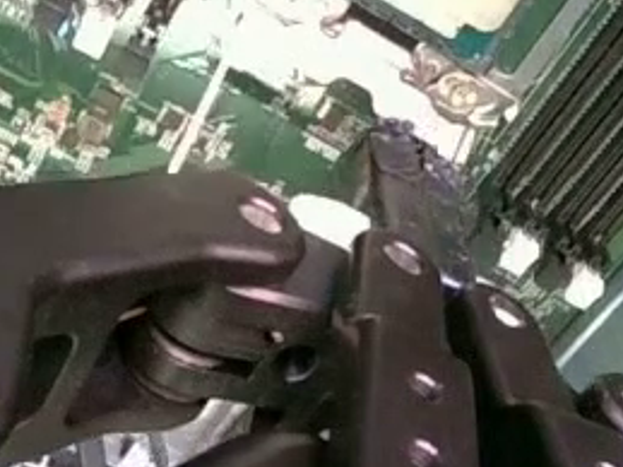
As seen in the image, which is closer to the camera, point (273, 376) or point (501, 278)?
point (273, 376)

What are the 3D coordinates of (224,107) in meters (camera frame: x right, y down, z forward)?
(-0.022, -0.031, 0.239)

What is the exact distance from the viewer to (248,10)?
0.220m

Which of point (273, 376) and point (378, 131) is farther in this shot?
point (378, 131)

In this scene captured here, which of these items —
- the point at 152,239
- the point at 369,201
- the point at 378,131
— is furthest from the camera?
the point at 378,131

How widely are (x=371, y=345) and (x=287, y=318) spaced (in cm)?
1.7

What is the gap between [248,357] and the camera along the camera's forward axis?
112mm

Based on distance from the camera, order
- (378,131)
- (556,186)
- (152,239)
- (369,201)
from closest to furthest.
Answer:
(152,239) < (369,201) < (378,131) < (556,186)

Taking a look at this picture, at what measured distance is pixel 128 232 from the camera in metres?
0.098

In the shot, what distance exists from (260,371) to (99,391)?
0.74 inches

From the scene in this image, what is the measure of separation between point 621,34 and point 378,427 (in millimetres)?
167

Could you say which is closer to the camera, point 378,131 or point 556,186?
point 378,131

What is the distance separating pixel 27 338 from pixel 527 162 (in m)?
0.181

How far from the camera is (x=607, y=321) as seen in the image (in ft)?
0.838

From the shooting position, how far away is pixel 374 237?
123mm

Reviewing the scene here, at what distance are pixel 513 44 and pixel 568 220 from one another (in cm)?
5.0

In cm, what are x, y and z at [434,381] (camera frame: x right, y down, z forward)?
(1.2, 1.5, 9.5)

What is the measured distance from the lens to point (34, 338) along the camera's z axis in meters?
0.087

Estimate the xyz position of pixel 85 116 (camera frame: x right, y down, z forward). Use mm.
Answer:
(-57, -29, 241)

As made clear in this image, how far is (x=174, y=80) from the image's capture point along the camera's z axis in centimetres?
23.7

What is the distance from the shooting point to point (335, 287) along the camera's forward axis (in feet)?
0.387

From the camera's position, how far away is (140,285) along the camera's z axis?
9.8cm
